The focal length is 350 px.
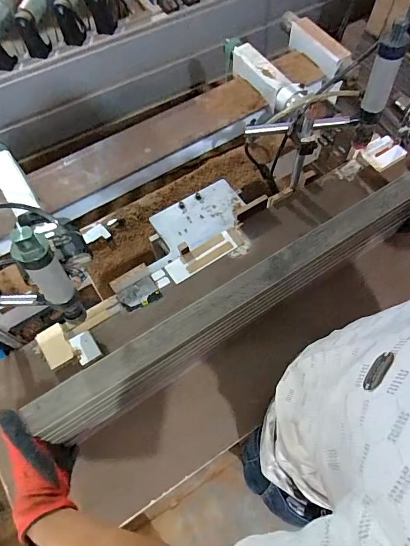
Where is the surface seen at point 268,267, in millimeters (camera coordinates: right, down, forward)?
(105, -6, 571)

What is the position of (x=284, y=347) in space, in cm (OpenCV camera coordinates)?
(16.0, 15.1, 68.0)

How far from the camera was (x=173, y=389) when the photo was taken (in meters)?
0.66

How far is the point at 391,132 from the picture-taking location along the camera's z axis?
0.89 m

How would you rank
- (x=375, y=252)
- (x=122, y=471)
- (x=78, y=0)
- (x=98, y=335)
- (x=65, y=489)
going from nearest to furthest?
(x=65, y=489) < (x=122, y=471) < (x=98, y=335) < (x=375, y=252) < (x=78, y=0)

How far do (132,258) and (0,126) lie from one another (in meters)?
0.69

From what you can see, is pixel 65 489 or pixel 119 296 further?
pixel 119 296

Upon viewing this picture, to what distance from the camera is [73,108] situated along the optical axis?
1362 millimetres

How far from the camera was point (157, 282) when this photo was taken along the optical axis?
746 millimetres

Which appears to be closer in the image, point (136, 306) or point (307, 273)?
point (307, 273)

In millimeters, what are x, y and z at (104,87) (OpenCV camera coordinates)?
(-354, -648, 1346)

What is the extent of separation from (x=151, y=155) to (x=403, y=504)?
3.069 feet

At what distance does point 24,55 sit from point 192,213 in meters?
0.77

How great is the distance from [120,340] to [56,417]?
216mm

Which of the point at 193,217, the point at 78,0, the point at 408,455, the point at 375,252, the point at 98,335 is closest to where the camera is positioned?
the point at 408,455

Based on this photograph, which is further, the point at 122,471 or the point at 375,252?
the point at 375,252

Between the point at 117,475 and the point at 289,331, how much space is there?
0.41m

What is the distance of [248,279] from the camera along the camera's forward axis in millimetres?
565

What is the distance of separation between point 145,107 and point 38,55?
397 mm

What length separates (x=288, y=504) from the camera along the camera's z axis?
51.7 cm

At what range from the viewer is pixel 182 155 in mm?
986

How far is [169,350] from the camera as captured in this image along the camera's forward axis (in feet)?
1.74

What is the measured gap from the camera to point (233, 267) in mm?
762
